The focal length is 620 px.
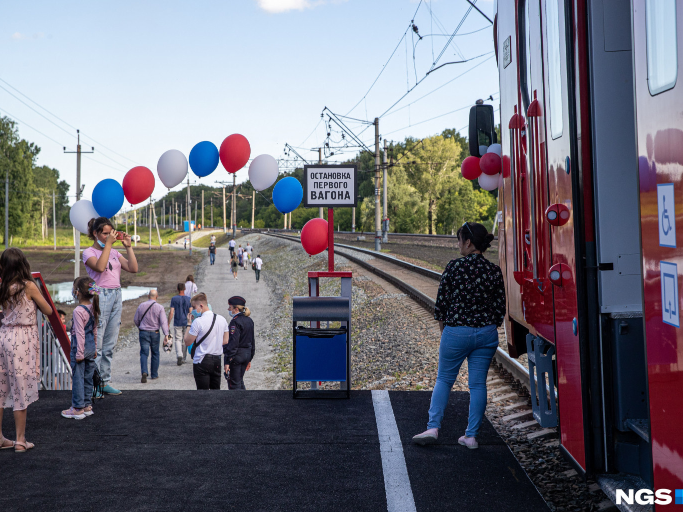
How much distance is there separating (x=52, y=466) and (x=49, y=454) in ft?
0.95

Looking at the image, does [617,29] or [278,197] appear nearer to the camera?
[617,29]

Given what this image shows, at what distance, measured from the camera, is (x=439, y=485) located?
4.16m

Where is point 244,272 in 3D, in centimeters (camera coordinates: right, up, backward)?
(-656, -114, -4199)

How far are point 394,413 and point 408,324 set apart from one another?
27.0 ft

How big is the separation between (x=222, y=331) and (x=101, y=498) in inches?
195

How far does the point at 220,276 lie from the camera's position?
4049cm

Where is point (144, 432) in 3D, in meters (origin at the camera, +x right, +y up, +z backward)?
(-1.67, -1.50, -5.25)

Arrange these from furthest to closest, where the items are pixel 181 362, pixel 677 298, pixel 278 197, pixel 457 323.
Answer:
pixel 181 362 > pixel 278 197 > pixel 457 323 > pixel 677 298

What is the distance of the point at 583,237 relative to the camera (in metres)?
3.33

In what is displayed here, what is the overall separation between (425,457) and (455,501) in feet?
2.50

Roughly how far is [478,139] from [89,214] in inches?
197

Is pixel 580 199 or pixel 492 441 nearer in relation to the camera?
pixel 580 199

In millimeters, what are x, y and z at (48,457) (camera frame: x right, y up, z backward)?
(-2216, -1525, -4686)

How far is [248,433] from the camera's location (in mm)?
5248

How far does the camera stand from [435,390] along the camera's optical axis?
16.3 ft

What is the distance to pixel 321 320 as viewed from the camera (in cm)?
641

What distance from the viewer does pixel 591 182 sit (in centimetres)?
334

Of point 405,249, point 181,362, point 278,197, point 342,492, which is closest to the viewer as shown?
point 342,492

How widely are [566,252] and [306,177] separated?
4.15 m

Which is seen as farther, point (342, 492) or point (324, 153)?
point (324, 153)

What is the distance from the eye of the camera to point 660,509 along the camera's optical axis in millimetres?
2446

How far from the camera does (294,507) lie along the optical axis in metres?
3.80
